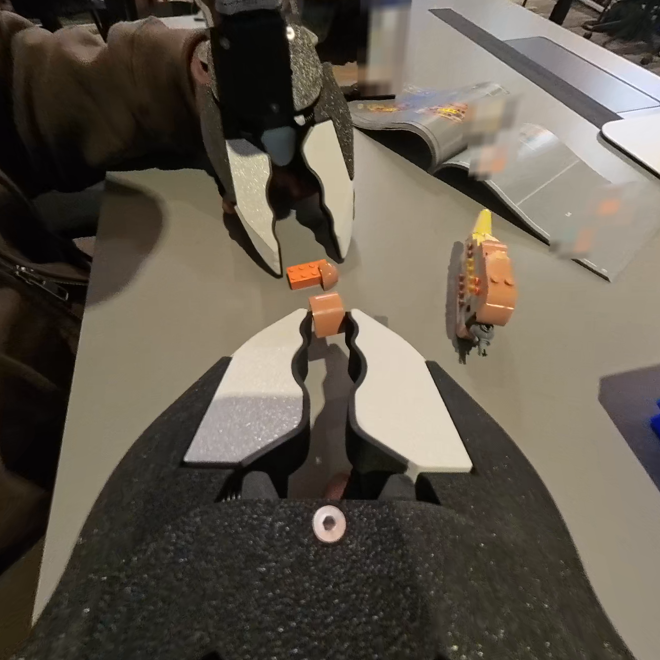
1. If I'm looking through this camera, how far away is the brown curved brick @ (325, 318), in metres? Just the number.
0.141
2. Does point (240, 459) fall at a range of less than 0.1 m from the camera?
yes
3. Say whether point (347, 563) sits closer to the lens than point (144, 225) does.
yes
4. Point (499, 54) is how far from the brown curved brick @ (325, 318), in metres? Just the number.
0.602
